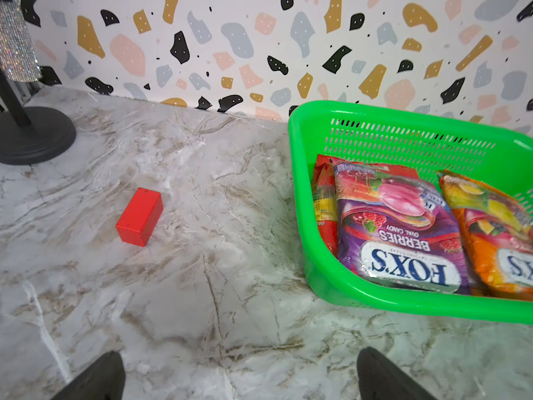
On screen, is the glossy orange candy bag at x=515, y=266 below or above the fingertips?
above
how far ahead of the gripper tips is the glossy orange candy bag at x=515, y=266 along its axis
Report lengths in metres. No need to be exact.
0.13
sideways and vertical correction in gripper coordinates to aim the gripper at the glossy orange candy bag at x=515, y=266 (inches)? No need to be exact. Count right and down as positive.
[+10, +2]
